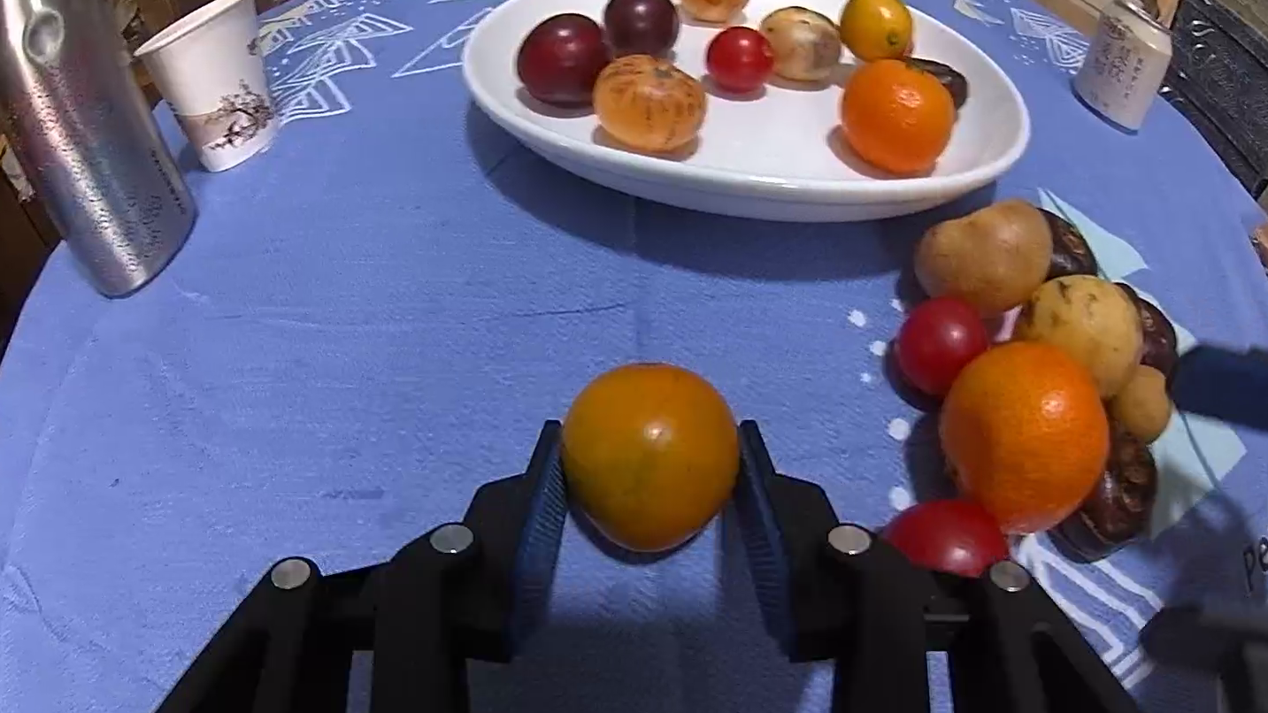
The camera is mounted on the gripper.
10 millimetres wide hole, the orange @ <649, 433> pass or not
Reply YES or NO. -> NO.
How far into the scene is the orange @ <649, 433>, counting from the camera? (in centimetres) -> 9.5 centimetres.
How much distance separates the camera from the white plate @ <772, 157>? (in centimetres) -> 19.8 centimetres.
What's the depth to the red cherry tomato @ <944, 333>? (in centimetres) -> 13.0 centimetres.
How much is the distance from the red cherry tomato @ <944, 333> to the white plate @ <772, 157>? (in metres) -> 0.098 metres.
